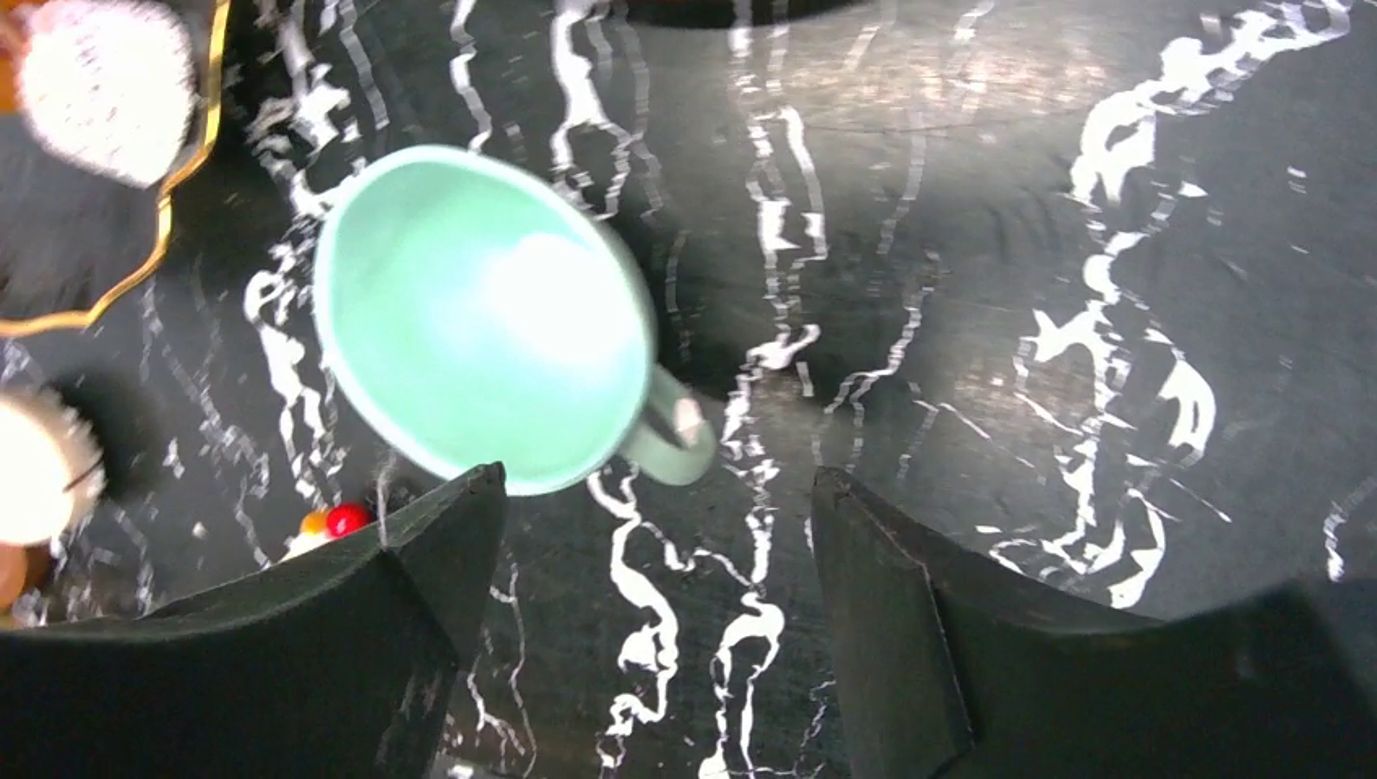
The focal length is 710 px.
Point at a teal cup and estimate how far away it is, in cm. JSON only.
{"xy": [484, 317], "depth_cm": 21.1}
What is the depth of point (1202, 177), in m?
0.179
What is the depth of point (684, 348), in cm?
23.0
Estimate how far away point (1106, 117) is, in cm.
18.0
